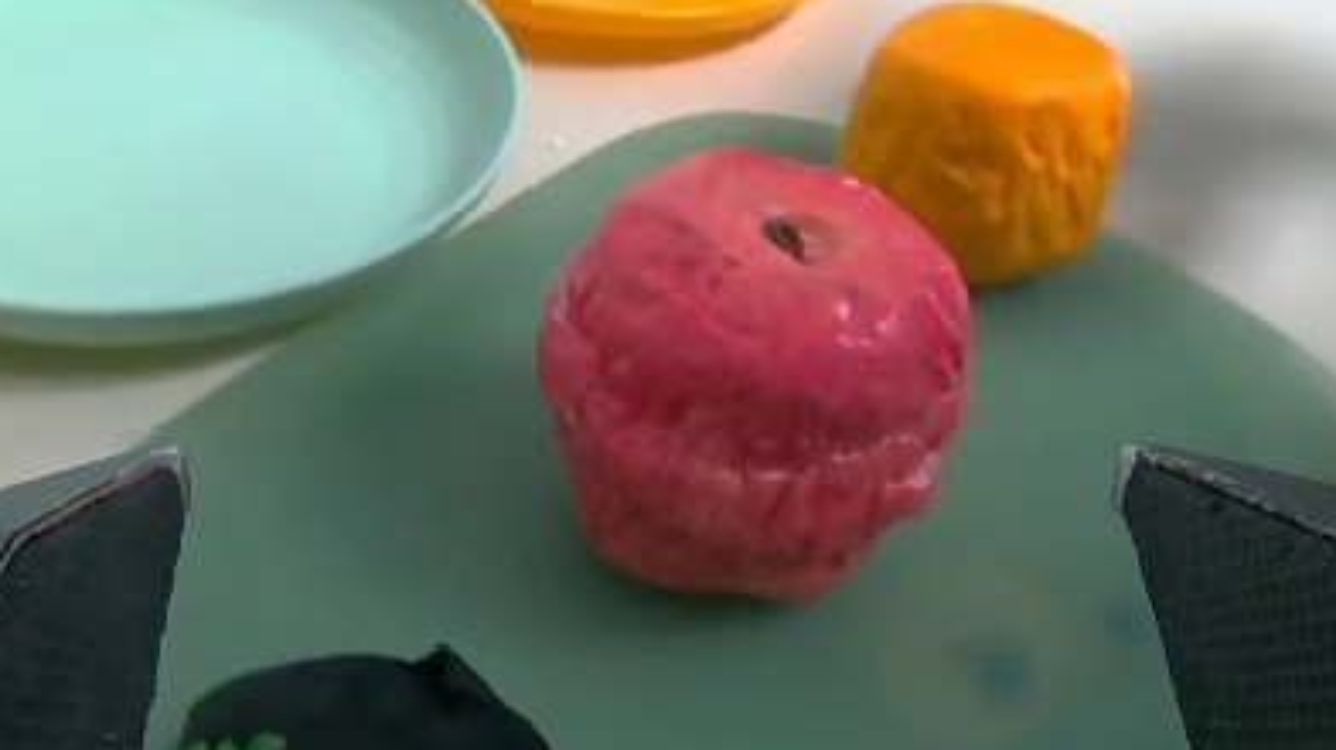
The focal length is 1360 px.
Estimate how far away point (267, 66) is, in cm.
37.0
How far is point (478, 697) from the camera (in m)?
0.171
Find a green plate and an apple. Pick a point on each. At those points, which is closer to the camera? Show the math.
Green plate: pixel (49, 117), depth: about 34.0 cm
Apple: pixel (754, 332), depth: about 20.9 cm
Compare the depths: 20.9 < 34.0
Closer to the camera: apple
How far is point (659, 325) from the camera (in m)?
0.214
